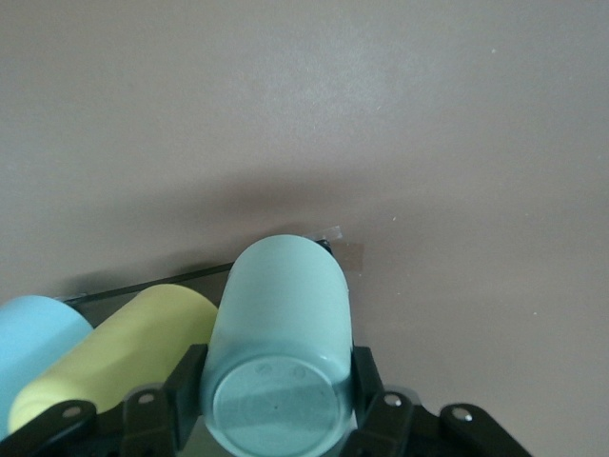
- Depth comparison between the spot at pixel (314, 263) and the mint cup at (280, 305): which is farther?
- Probably the spot at pixel (314, 263).
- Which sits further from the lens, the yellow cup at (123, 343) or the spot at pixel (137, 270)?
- The spot at pixel (137, 270), by depth.
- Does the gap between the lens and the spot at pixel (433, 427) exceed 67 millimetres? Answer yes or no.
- yes
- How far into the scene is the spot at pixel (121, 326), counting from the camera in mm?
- Estimated at 176 millimetres.
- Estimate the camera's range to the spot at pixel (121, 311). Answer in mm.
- Roughly 193 millimetres from the viewpoint.
